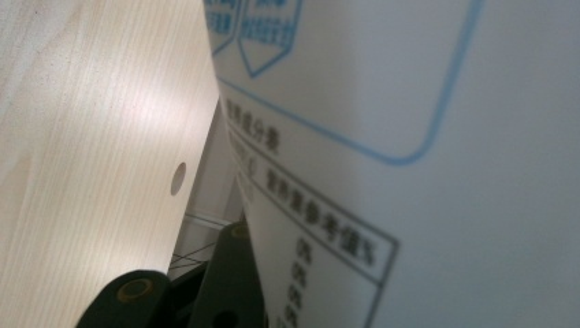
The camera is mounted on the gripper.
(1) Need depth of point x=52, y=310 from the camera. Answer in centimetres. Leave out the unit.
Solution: 23.6
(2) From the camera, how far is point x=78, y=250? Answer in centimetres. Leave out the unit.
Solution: 24.5
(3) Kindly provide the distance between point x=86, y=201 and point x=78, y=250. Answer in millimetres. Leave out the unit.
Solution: 45
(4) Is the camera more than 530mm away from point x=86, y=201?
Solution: No.
